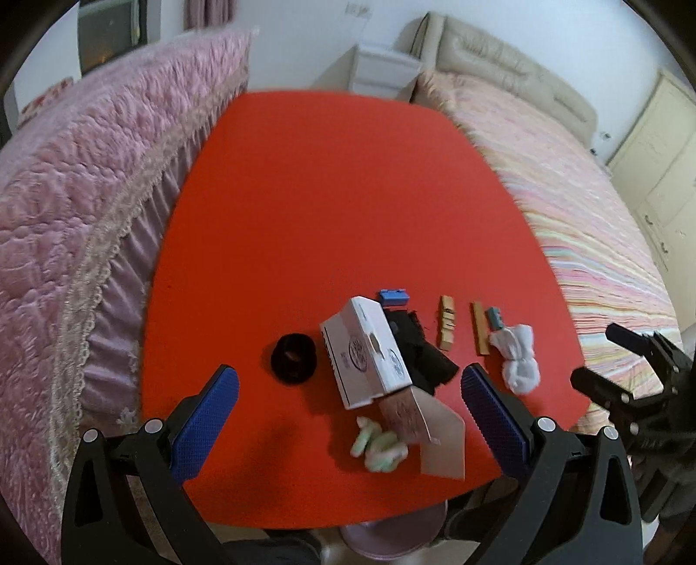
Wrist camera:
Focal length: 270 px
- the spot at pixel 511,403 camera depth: 7.5 centimeters
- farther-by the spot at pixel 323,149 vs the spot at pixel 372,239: 7.3 centimeters
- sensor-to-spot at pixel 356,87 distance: 117.9 centimeters
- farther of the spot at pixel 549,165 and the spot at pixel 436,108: the spot at pixel 436,108
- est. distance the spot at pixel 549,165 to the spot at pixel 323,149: 98.7 centimeters
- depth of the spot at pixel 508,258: 32.2 centimeters
